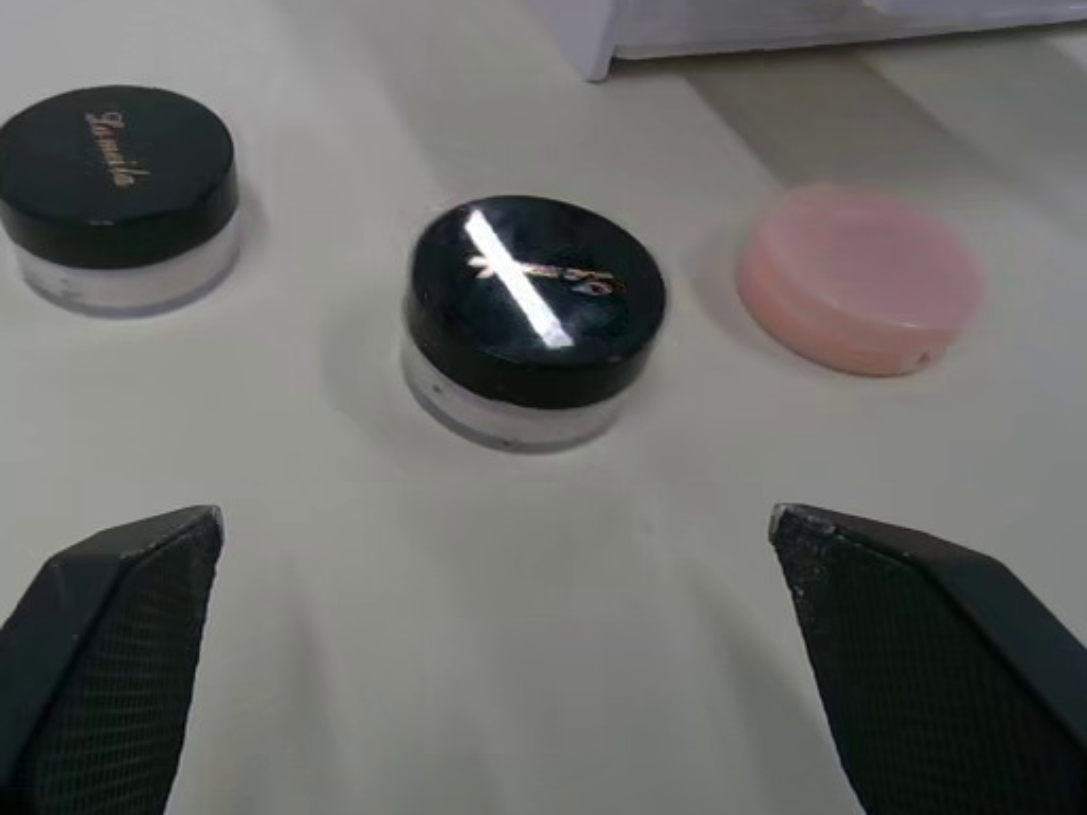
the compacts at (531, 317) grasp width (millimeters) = 47
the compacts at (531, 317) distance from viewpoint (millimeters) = 159
